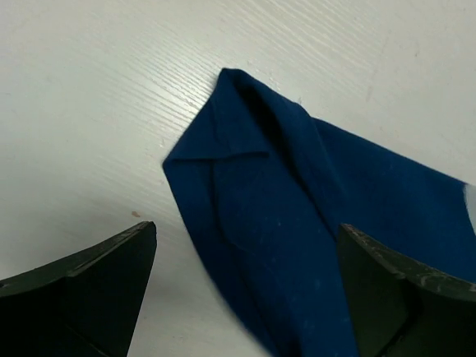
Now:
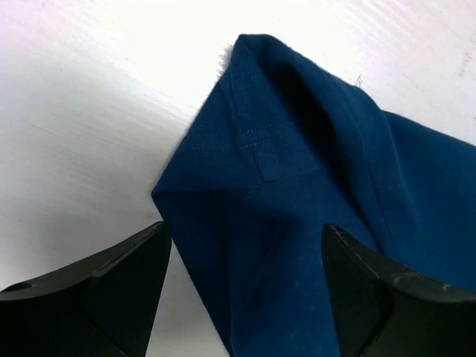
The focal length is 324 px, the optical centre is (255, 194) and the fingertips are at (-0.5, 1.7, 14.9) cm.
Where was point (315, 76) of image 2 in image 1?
[268, 95]
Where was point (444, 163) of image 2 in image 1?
[358, 155]
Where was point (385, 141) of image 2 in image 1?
[316, 138]
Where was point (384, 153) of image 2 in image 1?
[316, 145]
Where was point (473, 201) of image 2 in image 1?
[382, 183]
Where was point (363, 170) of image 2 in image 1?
[301, 154]
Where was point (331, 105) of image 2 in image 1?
[280, 114]
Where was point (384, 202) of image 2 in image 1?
[317, 177]
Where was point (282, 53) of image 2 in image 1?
[248, 81]
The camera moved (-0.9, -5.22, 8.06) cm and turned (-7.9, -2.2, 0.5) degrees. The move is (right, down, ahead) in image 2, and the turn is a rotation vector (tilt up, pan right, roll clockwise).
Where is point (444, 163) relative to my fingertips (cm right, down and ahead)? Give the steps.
In image 1: (358, 155)
Lens distortion: small
With the camera's turn undone = (358, 155) rotated by (7.9, 2.2, -0.5) degrees = (374, 107)
Disparity in x = 374 − 444 = -70 px
Pixels from centre = 374 − 255 = 119 px
Depth = (focal length × move right − pixels from centre × move ahead) / disparity = (324 × (-0.9) − 119 × 8.06) / (-70) = (-291.6 − 959.14) / (-70) = -1250.74 / (-70) = 17.9 cm
Right of the camera = (x − centre x) × depth / focal length = (444 − 255) × 17.9 / 324 = 10.4 cm
Down from the camera = (y − centre y) × depth / focal length = (163 − 194) × 17.9 / 324 = -1.7 cm
Offset = (right, down, depth) − fingertips = (10.4, -1.7, 17.9) − (-0.5, 1.7, 14.9) = (10.9, -3.4, 3.0) cm
Between the fingers? no
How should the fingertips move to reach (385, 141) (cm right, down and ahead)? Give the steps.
In image 1: (316, 138)
Lens distortion: small
With the camera's turn undone = (316, 138) rotated by (7.9, 2.2, -0.5) degrees = (331, 89)
Disparity in x = 331 − 385 = -54 px
Pixels from centre = 331 − 255 = 76 px
Depth = (focal length × move right − pixels from centre × move ahead) / disparity = (324 × (-0.9) − 76 × 8.06) / (-54) = (-291.6 − 612.56) / (-54) = -904.16 / (-54) = 16.7 cm
Right of the camera = (x − centre x) × depth / focal length = (385 − 255) × 16.7 / 324 = 6.7 cm
Down from the camera = (y − centre y) × depth / focal length = (141 − 194) × 16.7 / 324 = -2.7 cm
Offset = (right, down, depth) − fingertips = (6.7, -2.7, 16.7) − (-0.5, 1.7, 14.9) = (7.2, -4.4, 1.8) cm
Between the fingers? no
